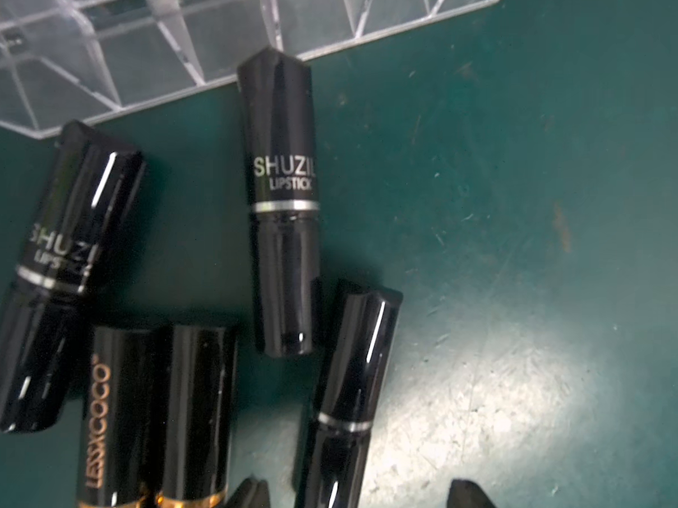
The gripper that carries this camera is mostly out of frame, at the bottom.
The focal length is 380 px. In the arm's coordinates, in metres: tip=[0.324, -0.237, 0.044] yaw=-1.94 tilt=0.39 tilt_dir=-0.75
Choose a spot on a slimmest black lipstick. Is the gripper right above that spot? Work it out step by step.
Slimmest black lipstick: pixel (345, 406)
Going straight down, the gripper lands at: (352, 468)
Offset right in the picture ≈ -0.001 m
Offset up in the picture ≈ 0.018 m
Picture right, in the arm's axes = (cos(yaw), sin(yaw)) = (cos(-1.94), sin(-1.94)) = (-0.361, -0.933)
Picture up, in the arm's axes = (-sin(yaw), cos(yaw)) = (0.933, -0.361)
Move = offset right × picture right + offset up × picture up = -0.001 × (-0.361, -0.933) + 0.018 × (0.933, -0.361) = (0.017, -0.006) m
New position = tip + move = (0.324, -0.237) + (0.017, -0.006) = (0.341, -0.243) m
Length of the move = √(0.017² + (-0.006)²) = 0.018 m
Lined up (within 0.02 m)? 0.018 < 0.02, so yes
